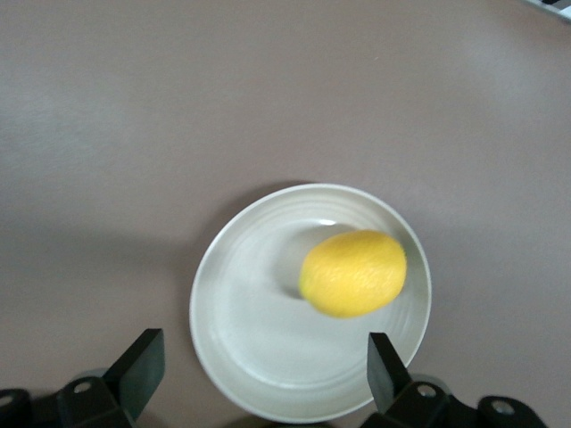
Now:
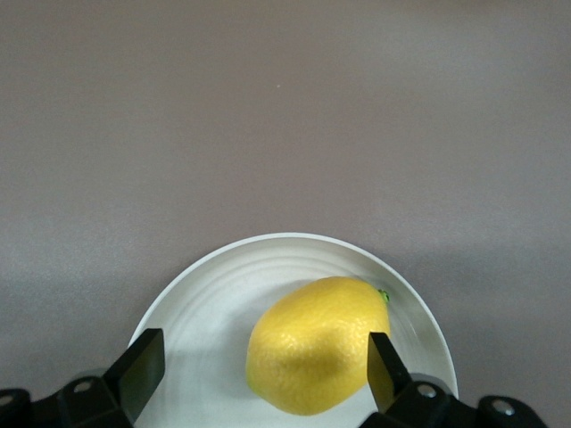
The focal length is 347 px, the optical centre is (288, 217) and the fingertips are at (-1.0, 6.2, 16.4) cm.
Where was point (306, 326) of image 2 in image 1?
[357, 263]
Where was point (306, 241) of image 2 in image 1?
[361, 197]
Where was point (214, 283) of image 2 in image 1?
[280, 208]
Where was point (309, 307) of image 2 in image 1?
[361, 250]
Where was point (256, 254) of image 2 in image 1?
[318, 196]
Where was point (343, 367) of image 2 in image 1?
[372, 295]
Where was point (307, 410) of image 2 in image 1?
[338, 315]
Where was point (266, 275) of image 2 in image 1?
[320, 212]
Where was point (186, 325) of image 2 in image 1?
[252, 233]
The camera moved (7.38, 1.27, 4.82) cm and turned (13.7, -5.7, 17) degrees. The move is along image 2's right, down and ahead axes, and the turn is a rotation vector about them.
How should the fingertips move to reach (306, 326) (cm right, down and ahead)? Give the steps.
Match in image 1: (357, 263)
Lens distortion: small
Corrected for the turn = (357, 263) rotated by (-13.7, 5.7, -17) degrees = (423, 323)
Shift in x = 423 - 306 = 117 px
Pixels from centre = 423 - 288 = 135 px
Depth = (focal length * move right - pixels from centre * move ahead) / shift = (347 * 7.38 - 135 * 4.82) / 117 = (2560.86 - 650.7) / 117 = 1910.16 / 117 = 16.3 cm
Right of the camera = (x - centre x) * depth / focal length = (306 - 288) * 16.3 / 347 = 0.8 cm
Down from the camera = (y - centre y) * depth / focal length = (326 - 217) * 16.3 / 347 = 5.1 cm
From the fingertips = (right, down, depth) - fingertips = (0.8, 5.1, 16.3) - (-1.0, 6.2, 16.4) = (1.8, -1.1, -0.1) cm
Between the fingers? maybe
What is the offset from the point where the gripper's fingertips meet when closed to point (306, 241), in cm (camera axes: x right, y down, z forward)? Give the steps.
Match in image 1: (361, 197)
Lens distortion: small
Corrected for the turn = (361, 197) rotated by (-13.7, 5.7, -17) degrees = (401, 253)
Shift in x = 401 - 306 = 95 px
Pixels from centre = 401 - 288 = 113 px
Depth = (focal length * move right - pixels from centre * move ahead) / shift = (347 * 7.38 - 113 * 4.82) / 95 = (2560.86 - 544.66) / 95 = 2016.2 / 95 = 21.2 cm
Right of the camera = (x - centre x) * depth / focal length = (306 - 288) * 21.2 / 347 = 1.1 cm
Down from the camera = (y - centre y) * depth / focal length = (241 - 217) * 21.2 / 347 = 1.5 cm
From the fingertips = (right, down, depth) - fingertips = (1.1, 1.5, 21.2) - (-1.0, 6.2, 16.4) = (2.1, -4.7, 4.8) cm
Between the fingers? no
